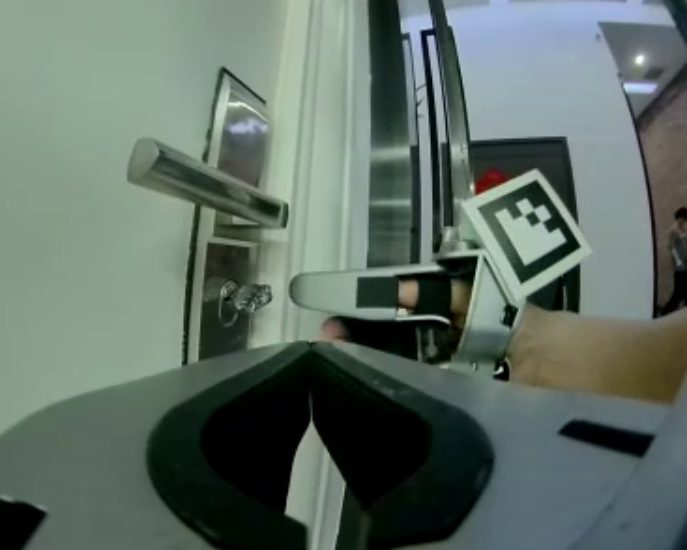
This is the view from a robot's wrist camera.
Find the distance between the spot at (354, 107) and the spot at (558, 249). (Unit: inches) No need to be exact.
13 inches
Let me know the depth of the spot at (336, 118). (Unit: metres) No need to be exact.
0.33 metres
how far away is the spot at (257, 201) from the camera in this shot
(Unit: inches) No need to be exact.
7 inches
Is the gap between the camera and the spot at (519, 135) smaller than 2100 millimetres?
no
